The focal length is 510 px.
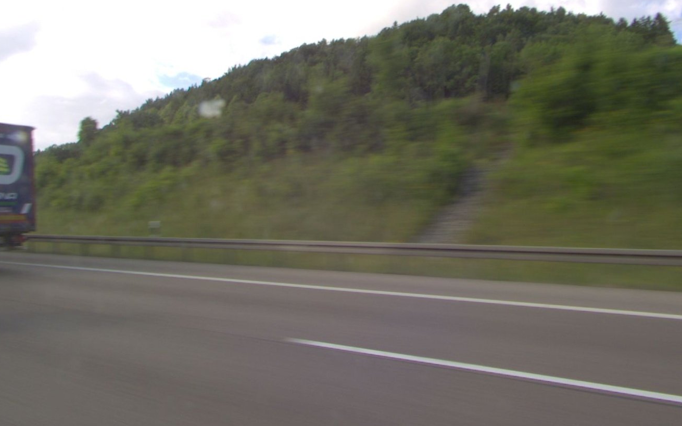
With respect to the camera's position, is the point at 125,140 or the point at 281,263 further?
the point at 125,140

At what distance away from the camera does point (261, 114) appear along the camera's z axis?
33830mm

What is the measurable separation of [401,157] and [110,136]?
25.0 metres

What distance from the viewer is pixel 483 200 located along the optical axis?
20.0 metres

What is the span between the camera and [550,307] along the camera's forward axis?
839 cm

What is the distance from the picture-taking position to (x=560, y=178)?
19.6m

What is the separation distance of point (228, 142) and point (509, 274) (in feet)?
80.1

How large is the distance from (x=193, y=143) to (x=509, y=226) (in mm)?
26631

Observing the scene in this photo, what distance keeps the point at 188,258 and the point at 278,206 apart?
21.5 feet

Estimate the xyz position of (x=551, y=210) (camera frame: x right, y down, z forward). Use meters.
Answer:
(7.22, -0.09, 17.65)

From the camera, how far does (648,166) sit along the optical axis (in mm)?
16802

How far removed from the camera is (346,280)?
12.1 meters

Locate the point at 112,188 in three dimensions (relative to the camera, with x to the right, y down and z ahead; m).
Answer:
(-14.64, -1.53, 32.48)

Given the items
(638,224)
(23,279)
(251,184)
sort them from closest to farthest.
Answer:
1. (23,279)
2. (638,224)
3. (251,184)

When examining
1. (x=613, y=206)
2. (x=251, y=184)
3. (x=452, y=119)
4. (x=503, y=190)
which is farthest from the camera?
(x=452, y=119)

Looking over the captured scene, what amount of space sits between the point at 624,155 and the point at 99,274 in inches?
747

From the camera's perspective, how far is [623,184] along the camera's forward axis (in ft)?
58.6

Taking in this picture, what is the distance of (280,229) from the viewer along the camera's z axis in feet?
68.8

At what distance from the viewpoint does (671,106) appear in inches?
796

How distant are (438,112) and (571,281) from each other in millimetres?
17202

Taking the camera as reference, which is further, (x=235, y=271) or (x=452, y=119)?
(x=452, y=119)

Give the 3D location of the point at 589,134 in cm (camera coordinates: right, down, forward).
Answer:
(995, -302, 2060)
